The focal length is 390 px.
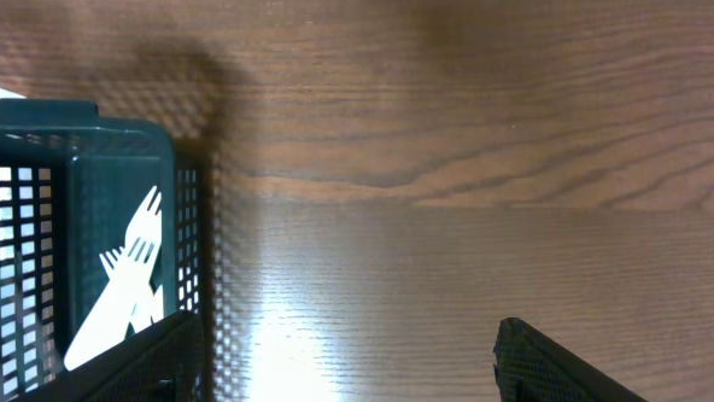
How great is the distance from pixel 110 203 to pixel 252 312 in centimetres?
13.5

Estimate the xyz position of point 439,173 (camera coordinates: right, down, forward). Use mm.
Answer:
(62, -21, 297)

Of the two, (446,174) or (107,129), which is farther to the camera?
(446,174)

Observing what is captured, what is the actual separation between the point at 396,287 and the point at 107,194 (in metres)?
0.229

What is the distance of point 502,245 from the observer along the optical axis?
301mm

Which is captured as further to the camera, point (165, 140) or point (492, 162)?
point (492, 162)

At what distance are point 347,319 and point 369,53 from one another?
201 mm

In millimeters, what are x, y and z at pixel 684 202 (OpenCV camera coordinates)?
(250, 1, 303)

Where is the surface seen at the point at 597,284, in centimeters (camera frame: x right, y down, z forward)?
(18.6, 6.4, 30.5)

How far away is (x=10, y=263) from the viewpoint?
0.245 meters

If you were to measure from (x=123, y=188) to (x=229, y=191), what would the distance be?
79mm

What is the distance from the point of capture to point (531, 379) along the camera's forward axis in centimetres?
7.8

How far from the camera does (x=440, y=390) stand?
30.7cm

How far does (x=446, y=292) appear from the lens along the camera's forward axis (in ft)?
0.992

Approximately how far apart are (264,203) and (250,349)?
114mm

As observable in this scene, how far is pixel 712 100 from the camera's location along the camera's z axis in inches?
11.78

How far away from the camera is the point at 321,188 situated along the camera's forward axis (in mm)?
295

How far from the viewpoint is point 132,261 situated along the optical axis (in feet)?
0.895

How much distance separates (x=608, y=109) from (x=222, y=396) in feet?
1.212

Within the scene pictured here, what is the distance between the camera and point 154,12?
11.20 inches

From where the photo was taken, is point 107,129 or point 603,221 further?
point 603,221
